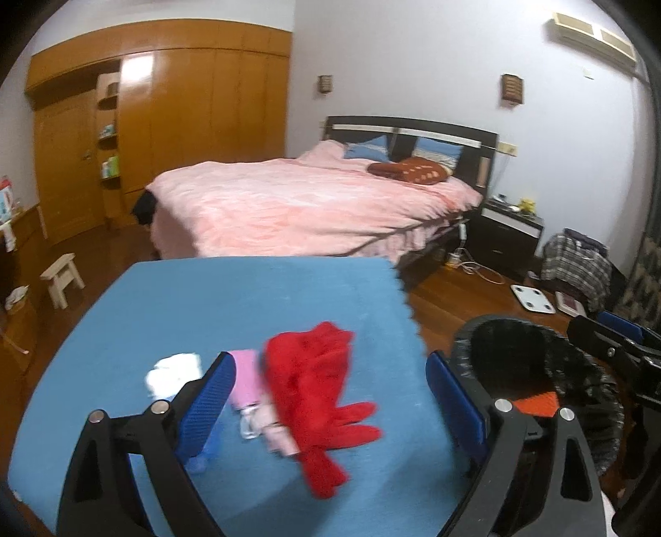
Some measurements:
The red glove @ <327, 394> appears at a camera distance of 0.210 m.
The bench @ <256, 298> appears at a camera distance of 0.399 m.
The crumpled white tissue @ <174, 371> appears at a camera distance of 0.215 m.
The bed @ <306, 202> appears at a camera distance of 0.838 m.
The dark nightstand @ <508, 235> appears at a camera distance of 1.470 m.
Point <242, 119> appears at a camera distance of 2.758 m.
